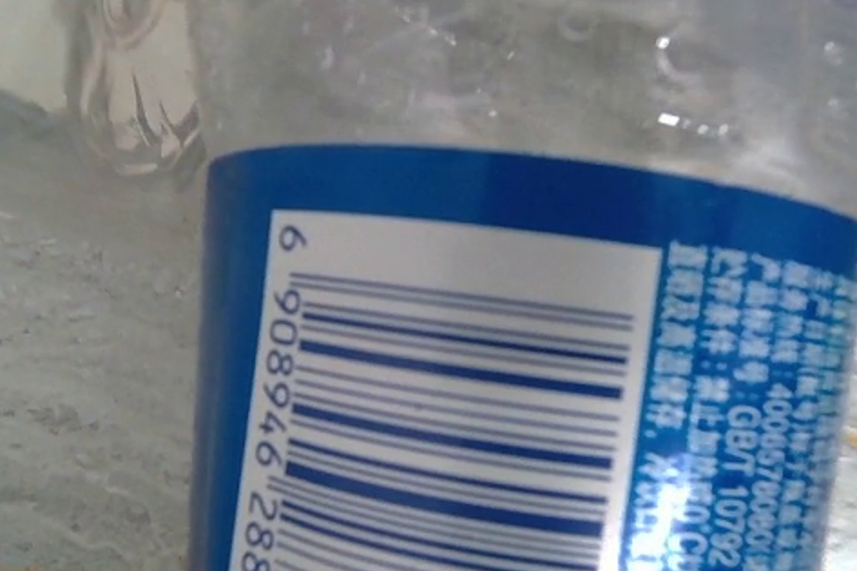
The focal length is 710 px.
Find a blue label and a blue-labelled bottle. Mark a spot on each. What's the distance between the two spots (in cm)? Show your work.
Blue label: at (520, 419), depth ~ 5.0 cm
Blue-labelled bottle: at (415, 421), depth ~ 5.1 cm
Offset in the image plane ~ 0.7 cm
Depth offset = 5.1 - 5.0 = 0.1 cm
Distance = sqrt(offset in the image plane**2 + depth offset**2) = sqrt(0.7**2 + 0.1**2) = 0.7 cm
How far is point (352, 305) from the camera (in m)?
0.05
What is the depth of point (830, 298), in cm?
5.5
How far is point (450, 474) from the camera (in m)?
0.05
